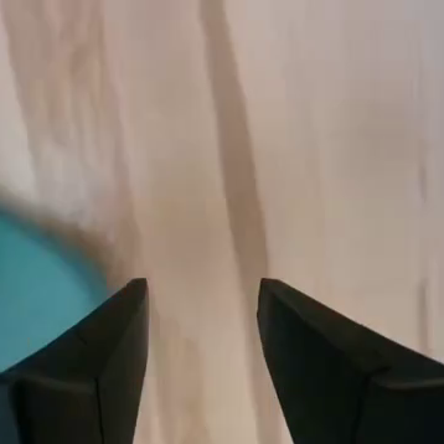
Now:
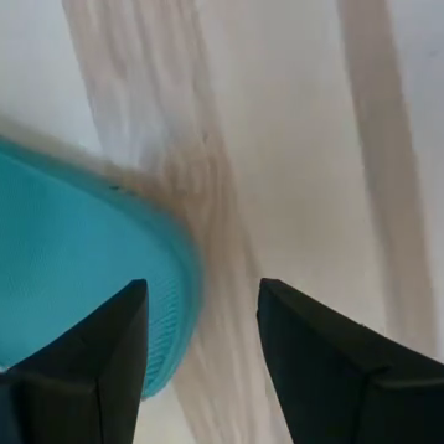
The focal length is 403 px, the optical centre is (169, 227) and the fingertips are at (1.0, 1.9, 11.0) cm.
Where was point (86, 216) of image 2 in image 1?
[21, 258]
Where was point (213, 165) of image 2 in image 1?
[125, 226]
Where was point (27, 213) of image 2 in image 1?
out of view
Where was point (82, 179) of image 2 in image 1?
[21, 225]
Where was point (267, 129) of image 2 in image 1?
[165, 201]
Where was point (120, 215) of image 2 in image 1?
[51, 256]
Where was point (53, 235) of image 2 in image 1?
out of view
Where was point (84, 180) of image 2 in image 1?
[23, 226]
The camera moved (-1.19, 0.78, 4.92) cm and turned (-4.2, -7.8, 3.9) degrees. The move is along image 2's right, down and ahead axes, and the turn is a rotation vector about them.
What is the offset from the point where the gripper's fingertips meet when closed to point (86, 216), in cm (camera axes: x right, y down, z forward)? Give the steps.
Same point in image 1: (21, 258)
Lens distortion: small
Without the rotation = (21, 258) rotated by (4.2, 7.8, -3.9) degrees = (82, 235)
Shift in y = 235 - 216 = 19 px
Pixels from centre = 235 - 227 = 8 px
Depth = (focal length * move down - pixels from centre * move ahead) / shift = (403 * 0.78 - 8 * 4.92) / 19 = (314.34 - 39.36) / 19 = 274.98 / 19 = 14.5 cm
Right of the camera = (x - centre x) * depth / focal length = (86 - 169) * 14.5 / 403 = -3.0 cm
Down from the camera = (y - centre y) * depth / focal length = (216 - 227) * 14.5 / 403 = -0.4 cm
From the fingertips = (right, down, depth) - fingertips = (-3.0, -0.4, 14.5) - (1.0, 1.9, 11.0) = (-4.0, -2.3, 3.5) cm
Between the fingers? no
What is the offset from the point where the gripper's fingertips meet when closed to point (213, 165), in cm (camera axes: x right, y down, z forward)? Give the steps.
Same point in image 1: (125, 226)
Lens distortion: small
Without the rotation = (125, 226) rotated by (4.2, 7.8, -3.9) degrees = (179, 198)
Shift in x = 179 - 213 = -34 px
Pixels from centre = 179 - 169 = 10 px
Depth = (focal length * move right - pixels from centre * move ahead) / shift = (403 * (-1.19) - 10 * 4.92) / (-34) = (-479.57 - 49.2) / (-34) = -528.77 / (-34) = 15.6 cm
Right of the camera = (x - centre x) * depth / focal length = (213 - 169) * 15.6 / 403 = 1.7 cm
Down from the camera = (y - centre y) * depth / focal length = (165 - 227) * 15.6 / 403 = -2.4 cm
From the fingertips = (right, down, depth) - fingertips = (1.7, -2.4, 15.6) - (1.0, 1.9, 11.0) = (0.7, -4.3, 4.6) cm
Between the fingers? no
